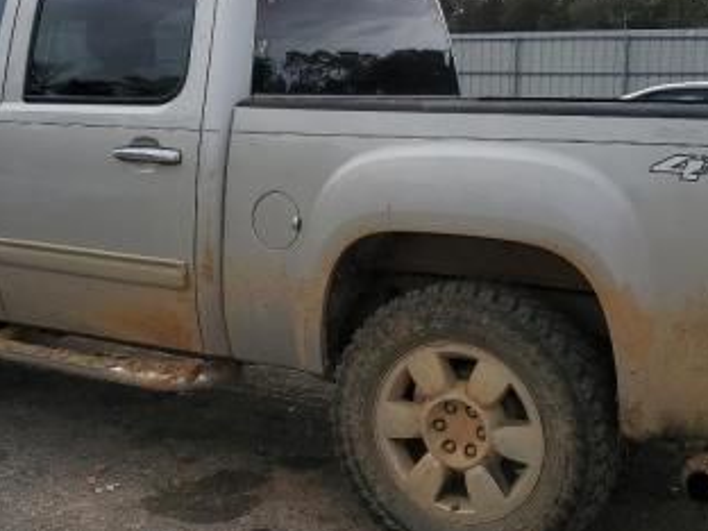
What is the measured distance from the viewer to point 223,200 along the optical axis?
13.0 feet

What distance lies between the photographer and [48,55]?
4.54m

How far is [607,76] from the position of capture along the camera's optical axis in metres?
29.7

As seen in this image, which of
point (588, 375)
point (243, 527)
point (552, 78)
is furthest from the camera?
point (552, 78)

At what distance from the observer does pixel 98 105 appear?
4.33m

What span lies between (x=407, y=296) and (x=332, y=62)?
1.23 meters

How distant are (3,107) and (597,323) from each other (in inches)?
96.5

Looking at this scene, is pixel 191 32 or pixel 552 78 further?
pixel 552 78

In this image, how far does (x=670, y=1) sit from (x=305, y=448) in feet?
175

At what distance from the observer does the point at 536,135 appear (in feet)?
11.2

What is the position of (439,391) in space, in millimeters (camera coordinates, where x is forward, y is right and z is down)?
(3687, 271, 402)

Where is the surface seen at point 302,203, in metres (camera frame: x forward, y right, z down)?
(3.82, -0.17, -0.20)

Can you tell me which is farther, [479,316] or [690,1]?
[690,1]

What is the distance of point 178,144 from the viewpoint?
4.04 m

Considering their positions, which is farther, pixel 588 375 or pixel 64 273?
pixel 64 273

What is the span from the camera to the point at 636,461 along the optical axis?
15.9ft

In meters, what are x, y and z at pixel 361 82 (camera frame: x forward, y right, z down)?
(4.72, 0.03, -0.74)

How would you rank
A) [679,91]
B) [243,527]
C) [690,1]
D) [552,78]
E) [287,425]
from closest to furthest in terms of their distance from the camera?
[243,527]
[287,425]
[679,91]
[552,78]
[690,1]

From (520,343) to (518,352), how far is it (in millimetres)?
28

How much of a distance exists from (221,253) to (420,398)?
87cm

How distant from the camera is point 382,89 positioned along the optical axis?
190 inches

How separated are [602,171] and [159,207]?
5.28ft

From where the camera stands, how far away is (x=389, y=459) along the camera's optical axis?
379 cm
